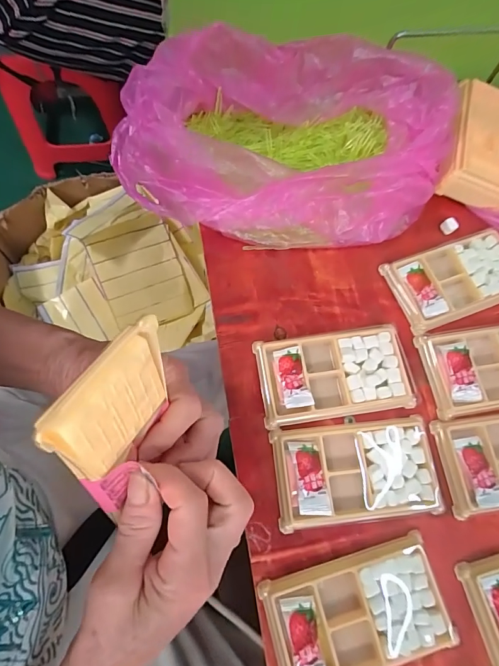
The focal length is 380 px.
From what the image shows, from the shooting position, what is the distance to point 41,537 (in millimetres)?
258

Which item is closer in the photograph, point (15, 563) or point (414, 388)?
point (15, 563)

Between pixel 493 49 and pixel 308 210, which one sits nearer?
pixel 308 210

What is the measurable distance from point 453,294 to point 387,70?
0.24 meters

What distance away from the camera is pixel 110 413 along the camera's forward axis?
18.7cm

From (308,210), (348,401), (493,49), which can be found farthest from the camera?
(493,49)

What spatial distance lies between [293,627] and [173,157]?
39.6 centimetres

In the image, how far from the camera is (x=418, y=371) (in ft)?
1.20

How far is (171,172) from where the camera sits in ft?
1.17

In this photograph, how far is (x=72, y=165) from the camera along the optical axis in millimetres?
1175

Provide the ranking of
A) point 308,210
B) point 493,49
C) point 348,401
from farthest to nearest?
point 493,49 → point 308,210 → point 348,401

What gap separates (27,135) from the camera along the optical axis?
3.621 ft

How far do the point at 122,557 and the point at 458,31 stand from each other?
553 mm

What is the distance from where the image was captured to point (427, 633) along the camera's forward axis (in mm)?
289

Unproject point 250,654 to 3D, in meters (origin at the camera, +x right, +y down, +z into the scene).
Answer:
(0.001, 0.370, 0.442)

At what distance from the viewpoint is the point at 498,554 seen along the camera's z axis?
0.32m

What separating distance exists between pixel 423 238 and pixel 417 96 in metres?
0.14

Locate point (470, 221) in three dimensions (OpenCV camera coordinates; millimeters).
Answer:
(241, -122, 417)

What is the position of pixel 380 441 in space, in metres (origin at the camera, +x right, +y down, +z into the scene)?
(0.114, 0.095, 0.334)

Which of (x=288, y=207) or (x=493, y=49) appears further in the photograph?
(x=493, y=49)

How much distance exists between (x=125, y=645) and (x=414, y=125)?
0.48 m

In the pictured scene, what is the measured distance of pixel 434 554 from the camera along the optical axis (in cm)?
31.4

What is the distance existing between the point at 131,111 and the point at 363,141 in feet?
0.79
